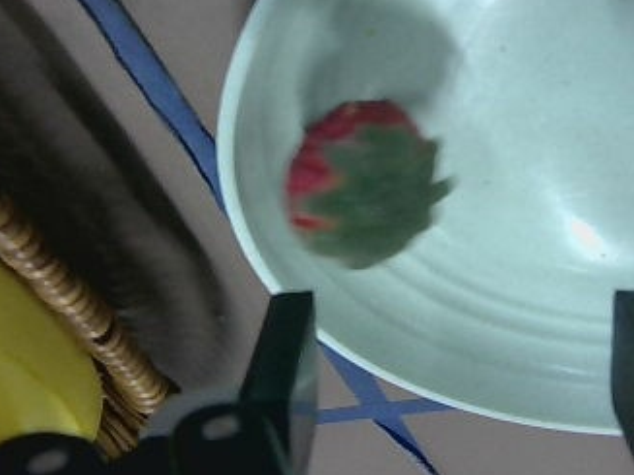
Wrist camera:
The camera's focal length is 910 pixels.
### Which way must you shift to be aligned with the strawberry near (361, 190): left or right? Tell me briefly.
For the strawberry near (361, 190), it's left.

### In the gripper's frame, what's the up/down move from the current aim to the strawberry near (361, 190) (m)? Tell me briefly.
Moving 0.016 m up aligns it.

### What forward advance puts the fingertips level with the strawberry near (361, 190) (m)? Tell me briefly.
0.031 m ahead.

